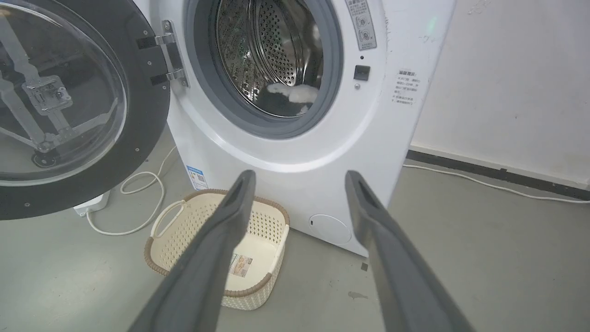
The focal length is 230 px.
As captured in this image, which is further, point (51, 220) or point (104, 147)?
point (51, 220)

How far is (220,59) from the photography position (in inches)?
21.45

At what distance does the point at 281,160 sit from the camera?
21.33 inches

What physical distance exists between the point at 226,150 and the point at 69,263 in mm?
573

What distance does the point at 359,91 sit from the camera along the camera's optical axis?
371 mm

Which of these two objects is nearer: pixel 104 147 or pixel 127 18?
pixel 127 18

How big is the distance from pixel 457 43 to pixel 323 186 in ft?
2.039

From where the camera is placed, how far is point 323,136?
45.2 centimetres

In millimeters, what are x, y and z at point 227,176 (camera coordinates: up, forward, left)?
(-37, 658, 193)

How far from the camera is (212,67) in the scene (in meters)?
0.528

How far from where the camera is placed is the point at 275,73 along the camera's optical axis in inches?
31.43

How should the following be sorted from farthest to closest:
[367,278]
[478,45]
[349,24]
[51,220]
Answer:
[51,220]
[478,45]
[367,278]
[349,24]

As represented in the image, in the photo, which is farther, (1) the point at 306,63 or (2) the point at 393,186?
(1) the point at 306,63

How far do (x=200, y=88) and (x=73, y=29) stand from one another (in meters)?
0.237

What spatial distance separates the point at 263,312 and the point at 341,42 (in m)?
0.582

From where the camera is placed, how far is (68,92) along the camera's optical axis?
0.373m

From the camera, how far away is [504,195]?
77.0 centimetres

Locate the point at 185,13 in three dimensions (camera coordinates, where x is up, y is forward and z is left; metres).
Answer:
(0.298, 0.435, 0.212)

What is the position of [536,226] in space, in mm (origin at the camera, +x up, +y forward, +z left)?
(-196, 667, -764)

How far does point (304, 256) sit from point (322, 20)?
0.559 meters

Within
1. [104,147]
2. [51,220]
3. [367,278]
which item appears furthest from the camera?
[51,220]

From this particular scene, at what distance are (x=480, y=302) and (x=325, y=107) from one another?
59.7 centimetres

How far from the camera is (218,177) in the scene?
68.4 centimetres
